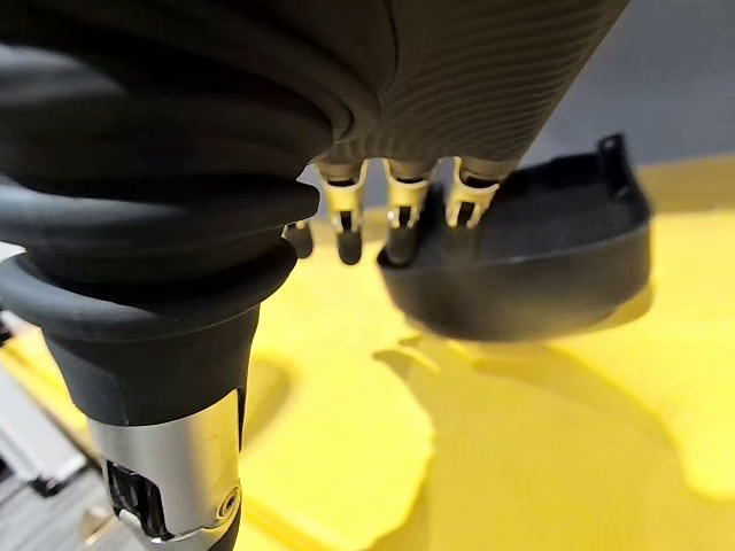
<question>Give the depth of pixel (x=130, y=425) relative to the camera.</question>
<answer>~0.062 metres</answer>
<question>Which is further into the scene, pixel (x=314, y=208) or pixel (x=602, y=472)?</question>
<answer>Pixel (x=602, y=472)</answer>
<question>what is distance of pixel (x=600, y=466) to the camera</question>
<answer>~0.122 metres</answer>
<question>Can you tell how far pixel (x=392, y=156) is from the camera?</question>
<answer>~0.094 metres</answer>
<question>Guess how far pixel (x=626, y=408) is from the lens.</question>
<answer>~0.137 metres</answer>
